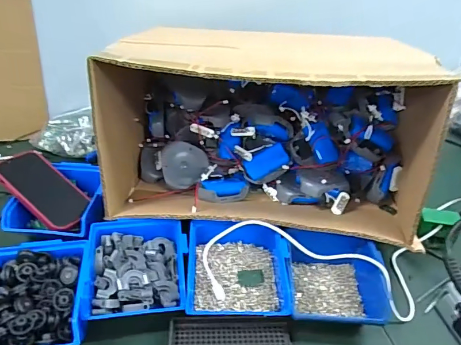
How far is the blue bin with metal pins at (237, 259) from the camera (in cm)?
49.6
